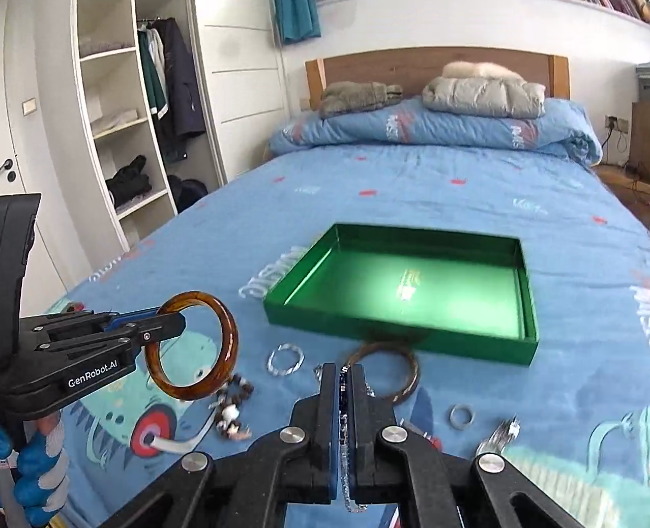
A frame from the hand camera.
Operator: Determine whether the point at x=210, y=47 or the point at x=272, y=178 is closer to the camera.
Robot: the point at x=272, y=178
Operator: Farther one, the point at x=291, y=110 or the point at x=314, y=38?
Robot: the point at x=291, y=110
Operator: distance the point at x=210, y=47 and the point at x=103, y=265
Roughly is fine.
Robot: roughly 1.2 meters
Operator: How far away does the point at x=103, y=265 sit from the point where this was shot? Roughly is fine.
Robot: roughly 1.3 meters
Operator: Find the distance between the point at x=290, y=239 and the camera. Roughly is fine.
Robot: roughly 0.6 meters
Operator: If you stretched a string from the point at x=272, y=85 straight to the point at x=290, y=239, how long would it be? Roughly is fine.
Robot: roughly 1.7 meters
